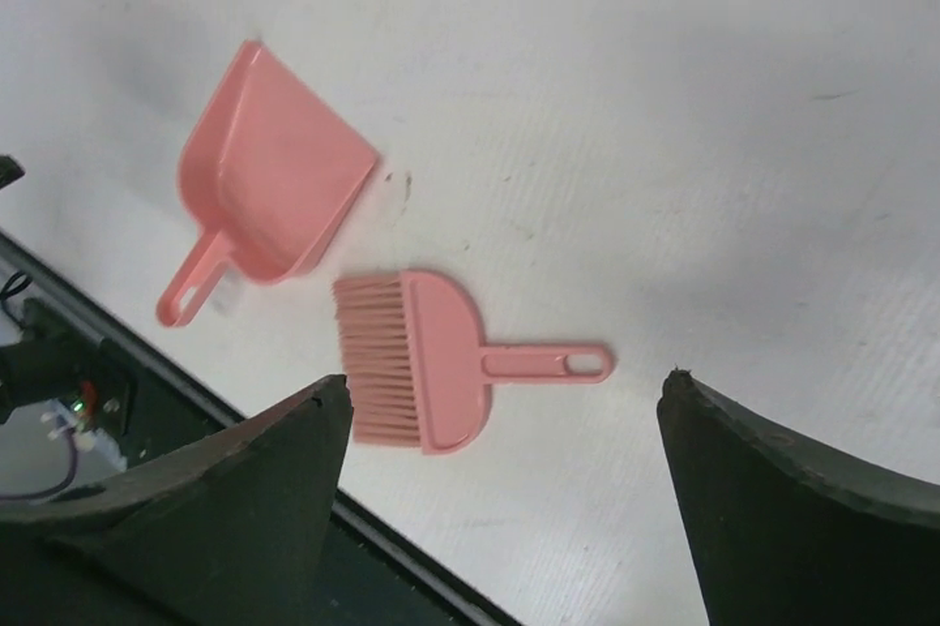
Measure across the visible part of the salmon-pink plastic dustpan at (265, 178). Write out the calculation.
True size ≈ 20.0 cm
Endpoints: (181, 325), (314, 94)
Size in the image = √((314 - 181)² + (325 - 94)²) = 267 px
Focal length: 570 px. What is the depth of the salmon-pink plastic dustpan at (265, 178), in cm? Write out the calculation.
Depth = focal length · true size / size in the image = 570 · 20.0 / 267 = 42.7 cm
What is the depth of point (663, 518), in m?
0.308
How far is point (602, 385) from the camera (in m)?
0.313
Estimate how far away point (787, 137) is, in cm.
25.2
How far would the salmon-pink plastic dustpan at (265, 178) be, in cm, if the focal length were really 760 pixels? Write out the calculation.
Depth = focal length · true size / size in the image = 760 · 20.0 / 267 = 56.9 cm
